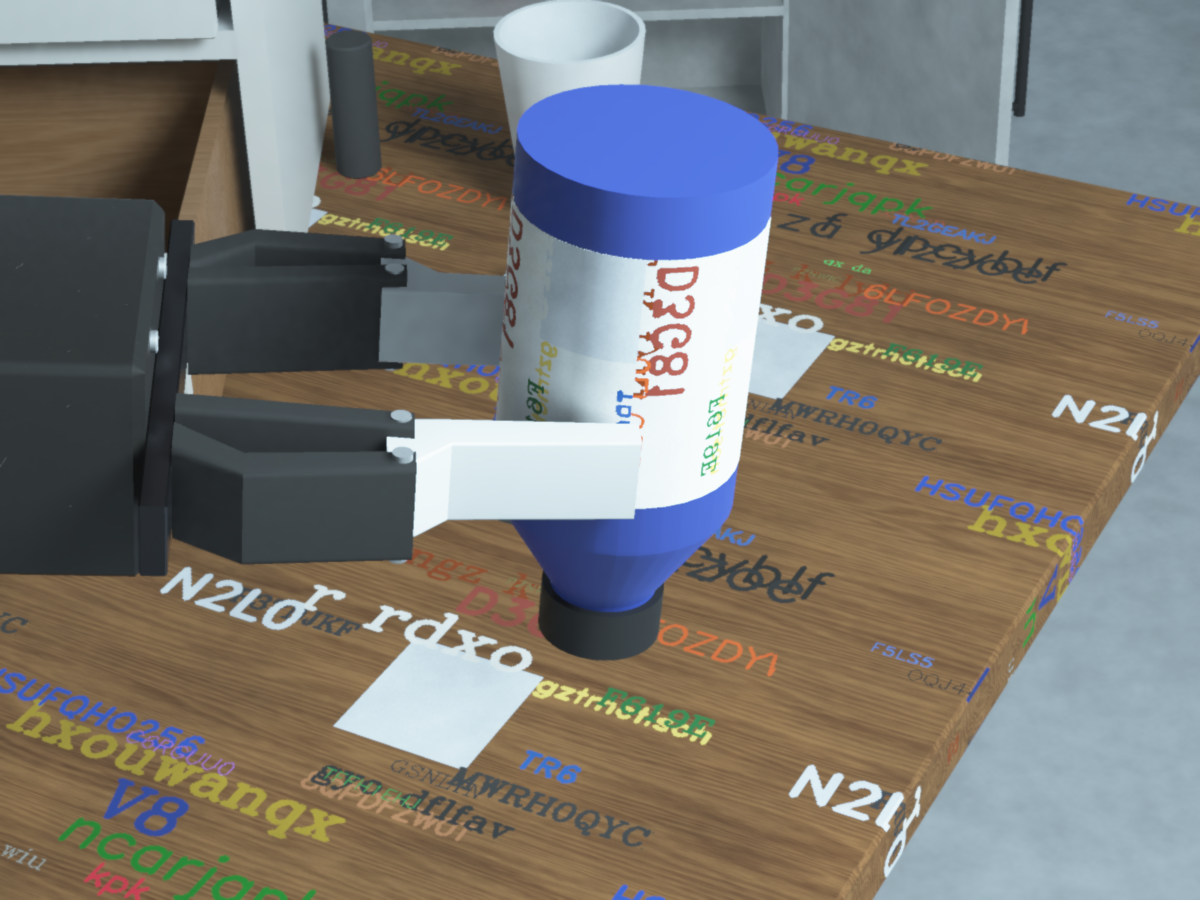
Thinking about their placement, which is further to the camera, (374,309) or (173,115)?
(173,115)

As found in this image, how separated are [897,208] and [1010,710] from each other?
1056mm

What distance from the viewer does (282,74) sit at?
131.6cm

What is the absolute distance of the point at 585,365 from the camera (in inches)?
22.49

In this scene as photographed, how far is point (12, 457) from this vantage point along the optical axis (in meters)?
0.56

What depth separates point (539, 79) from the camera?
1.34 metres

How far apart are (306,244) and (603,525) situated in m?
0.11

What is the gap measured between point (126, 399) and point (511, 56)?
81.9 cm

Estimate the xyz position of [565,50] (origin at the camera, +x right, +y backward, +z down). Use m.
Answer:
(-0.019, -1.406, -0.216)

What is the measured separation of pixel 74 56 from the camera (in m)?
1.26

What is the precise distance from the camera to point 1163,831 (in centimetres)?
224.0

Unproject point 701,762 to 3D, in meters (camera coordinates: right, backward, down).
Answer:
(0.040, -1.038, 0.125)

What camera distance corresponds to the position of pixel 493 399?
4.147 ft

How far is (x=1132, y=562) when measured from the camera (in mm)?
2562

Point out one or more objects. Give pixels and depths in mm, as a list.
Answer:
- cylinder [353, 104]: 1430 mm

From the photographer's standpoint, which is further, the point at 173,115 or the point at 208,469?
the point at 173,115

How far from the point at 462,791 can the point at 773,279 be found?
42.1 cm

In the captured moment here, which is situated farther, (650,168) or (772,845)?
(772,845)
